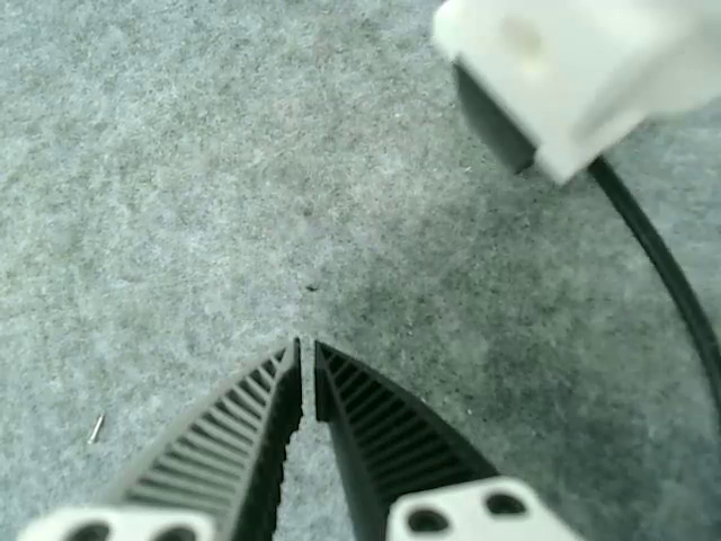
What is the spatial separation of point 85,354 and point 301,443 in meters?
0.076

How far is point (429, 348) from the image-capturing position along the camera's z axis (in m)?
0.141

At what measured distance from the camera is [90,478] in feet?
0.518

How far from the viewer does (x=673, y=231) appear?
0.130 meters

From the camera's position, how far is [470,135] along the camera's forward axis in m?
0.146

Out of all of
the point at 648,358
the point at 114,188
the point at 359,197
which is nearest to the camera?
the point at 648,358

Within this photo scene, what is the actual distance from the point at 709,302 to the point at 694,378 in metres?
0.019

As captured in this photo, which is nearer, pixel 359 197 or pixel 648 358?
pixel 648 358

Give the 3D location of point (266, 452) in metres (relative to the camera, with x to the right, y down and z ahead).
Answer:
(-0.016, 0.031, 0.089)

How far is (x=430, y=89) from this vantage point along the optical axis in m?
0.151

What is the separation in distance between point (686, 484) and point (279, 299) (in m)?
0.115

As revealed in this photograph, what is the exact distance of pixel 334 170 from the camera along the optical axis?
154 mm

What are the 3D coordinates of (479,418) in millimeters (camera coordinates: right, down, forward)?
(32, 39, 135)

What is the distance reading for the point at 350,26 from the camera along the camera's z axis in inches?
6.27

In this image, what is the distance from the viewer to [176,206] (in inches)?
6.48

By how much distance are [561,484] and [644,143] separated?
0.091m

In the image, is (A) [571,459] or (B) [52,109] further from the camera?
(B) [52,109]

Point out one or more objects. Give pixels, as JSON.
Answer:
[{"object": "white block", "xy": [563, 68]}]
